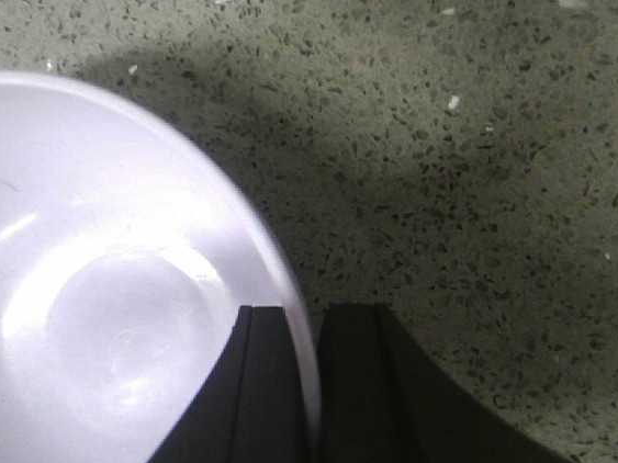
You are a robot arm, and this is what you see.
Which is the more faraway one, the point at (470, 248) or the point at (22, 76)?
Answer: the point at (470, 248)
How far does the point at (303, 338) lie from the point of view of this shot?
Answer: 94 millimeters
Find the depth of the point at (82, 393).
Answer: 158 millimeters
What's the depth to the point at (235, 271)?
Answer: 142 millimeters
How far does the point at (65, 196) sit from the point at (22, 76)?
Answer: 44 millimeters
please estimate depth for the point at (512, 166)
Answer: 144 millimeters
